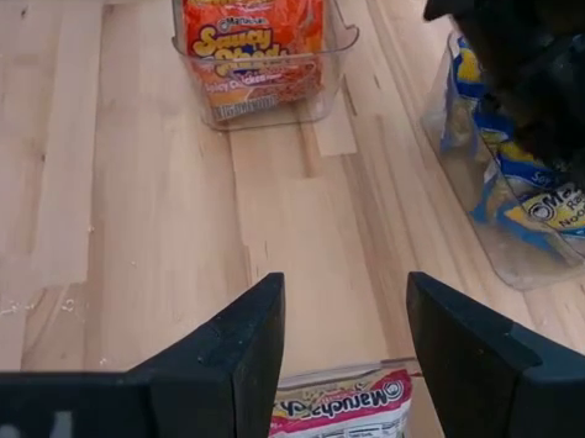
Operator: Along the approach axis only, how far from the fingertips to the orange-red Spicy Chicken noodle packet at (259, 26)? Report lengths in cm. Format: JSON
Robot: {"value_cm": 32.7}
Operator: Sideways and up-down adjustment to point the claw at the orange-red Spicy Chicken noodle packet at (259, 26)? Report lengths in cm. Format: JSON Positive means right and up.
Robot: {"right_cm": -6.3, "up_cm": 9.4}
